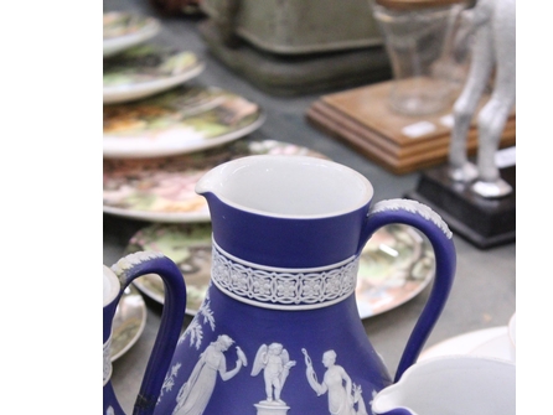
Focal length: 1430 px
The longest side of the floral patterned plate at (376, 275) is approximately 22 cm.
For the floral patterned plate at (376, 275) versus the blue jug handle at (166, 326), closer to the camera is the blue jug handle.
